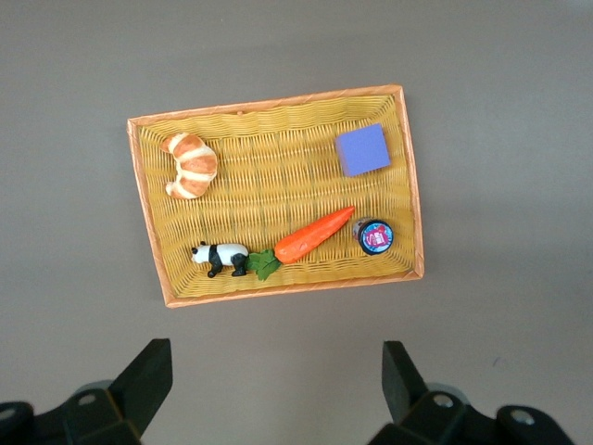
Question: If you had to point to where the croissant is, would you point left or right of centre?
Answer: left

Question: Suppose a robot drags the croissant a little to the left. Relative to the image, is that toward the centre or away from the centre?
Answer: away from the centre

